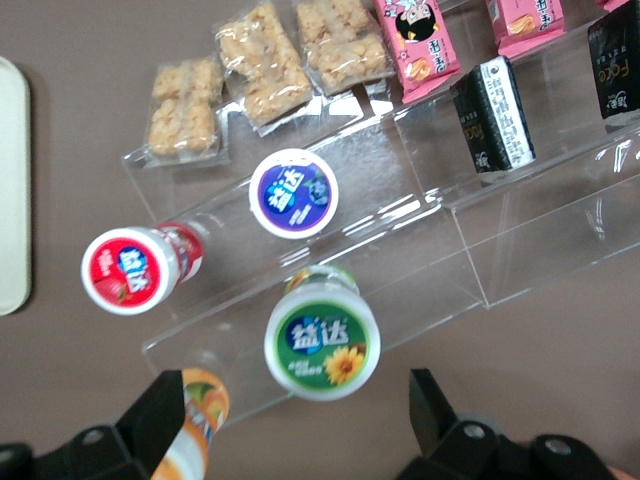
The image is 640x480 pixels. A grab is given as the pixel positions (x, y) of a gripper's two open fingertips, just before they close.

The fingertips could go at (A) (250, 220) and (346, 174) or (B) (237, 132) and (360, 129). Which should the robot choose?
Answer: A

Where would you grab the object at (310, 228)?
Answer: [[238, 193], [356, 197]]

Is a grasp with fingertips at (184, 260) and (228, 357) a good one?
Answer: No

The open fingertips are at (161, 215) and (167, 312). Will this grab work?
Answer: Yes

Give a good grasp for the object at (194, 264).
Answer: [[124, 212], [167, 314]]

